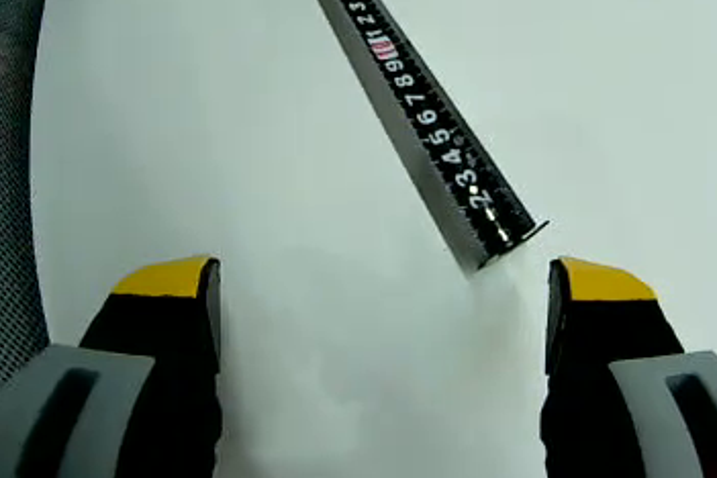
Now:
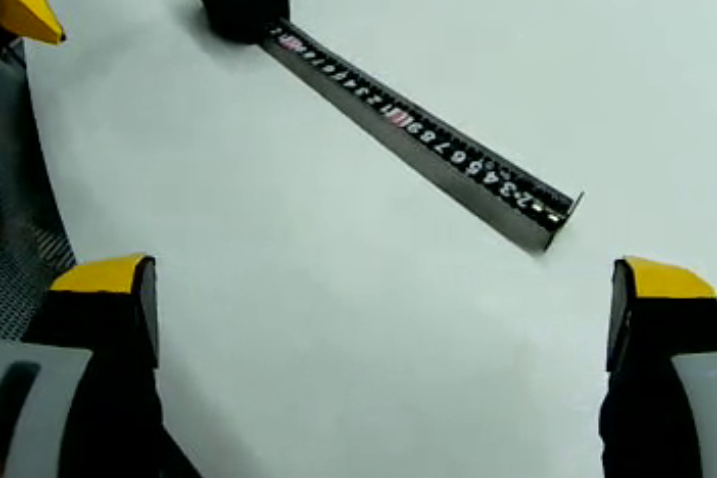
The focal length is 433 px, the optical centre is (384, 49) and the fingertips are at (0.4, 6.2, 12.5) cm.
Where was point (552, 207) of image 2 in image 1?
[507, 222]
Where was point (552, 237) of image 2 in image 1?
[491, 259]
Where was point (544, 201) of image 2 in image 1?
[501, 211]
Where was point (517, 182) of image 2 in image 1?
[480, 174]
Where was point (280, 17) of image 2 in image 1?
out of view
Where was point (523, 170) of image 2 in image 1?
[493, 162]
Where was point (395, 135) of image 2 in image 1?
[369, 68]
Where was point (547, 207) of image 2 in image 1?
[501, 219]
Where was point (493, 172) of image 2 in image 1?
[458, 151]
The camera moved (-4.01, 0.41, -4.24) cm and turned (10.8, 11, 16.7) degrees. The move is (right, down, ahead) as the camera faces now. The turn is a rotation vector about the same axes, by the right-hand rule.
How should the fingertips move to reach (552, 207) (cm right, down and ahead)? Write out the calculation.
In image 1: (507, 222)
Lens distortion: too large to triangulate
Depth ≈ 17.9 cm
Right of the camera ≈ 7.7 cm
Down from the camera ≈ 7.3 cm
Offset = (right, down, depth) − fingertips = (7.7, 7.3, 17.9) − (0.4, 6.2, 12.5) = (7.3, 1.1, 5.4) cm
Would closing now pinch that exact spot? no
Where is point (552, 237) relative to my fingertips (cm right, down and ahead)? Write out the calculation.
In image 1: (491, 259)
Lens distortion: too large to triangulate
Depth ≈ 17.0 cm
Right of the camera ≈ 7.5 cm
Down from the camera ≈ 8.4 cm
Offset = (right, down, depth) − fingertips = (7.5, 8.4, 17.0) − (0.4, 6.2, 12.5) = (7.1, 2.2, 4.5) cm
Would closing now pinch that exact spot? no
